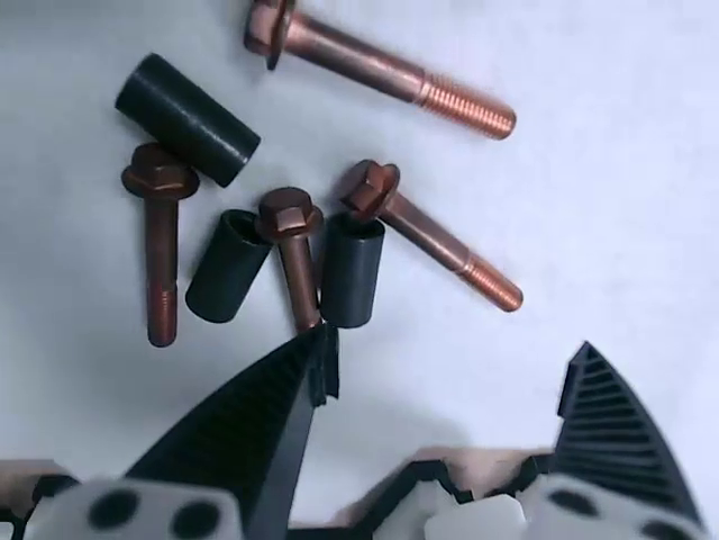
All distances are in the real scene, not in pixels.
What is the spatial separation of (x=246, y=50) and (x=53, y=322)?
0.12 meters

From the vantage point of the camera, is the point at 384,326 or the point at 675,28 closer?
the point at 675,28

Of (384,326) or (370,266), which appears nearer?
(370,266)

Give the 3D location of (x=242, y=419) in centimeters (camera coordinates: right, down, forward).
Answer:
(-2.5, 2.9, 9.9)

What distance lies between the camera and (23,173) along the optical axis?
5.77 inches

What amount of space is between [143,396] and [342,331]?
8.3cm

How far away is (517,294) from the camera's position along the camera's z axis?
16.7cm

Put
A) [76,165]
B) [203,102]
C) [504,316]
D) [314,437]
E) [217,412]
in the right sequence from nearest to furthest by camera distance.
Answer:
1. [217,412]
2. [203,102]
3. [76,165]
4. [504,316]
5. [314,437]

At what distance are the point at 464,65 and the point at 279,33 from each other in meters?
0.05

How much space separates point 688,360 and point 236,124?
0.18m

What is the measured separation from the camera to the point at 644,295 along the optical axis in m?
0.17

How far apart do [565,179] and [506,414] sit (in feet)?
0.33

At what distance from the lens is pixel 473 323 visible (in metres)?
0.18

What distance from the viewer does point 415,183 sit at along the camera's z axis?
0.15 meters

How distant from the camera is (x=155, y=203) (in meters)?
0.14

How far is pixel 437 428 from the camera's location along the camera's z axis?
20.8cm

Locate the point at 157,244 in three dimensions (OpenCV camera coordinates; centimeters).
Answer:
(-6.2, -0.8, 14.9)

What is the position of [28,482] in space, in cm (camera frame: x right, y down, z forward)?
(-14.8, 9.2, 21.9)

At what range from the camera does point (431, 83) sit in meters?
0.13

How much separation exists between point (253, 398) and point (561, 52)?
0.376 feet

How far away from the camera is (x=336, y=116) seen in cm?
14.0

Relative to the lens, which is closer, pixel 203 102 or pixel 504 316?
pixel 203 102

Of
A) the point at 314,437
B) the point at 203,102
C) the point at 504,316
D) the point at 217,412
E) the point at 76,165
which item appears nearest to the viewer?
the point at 217,412
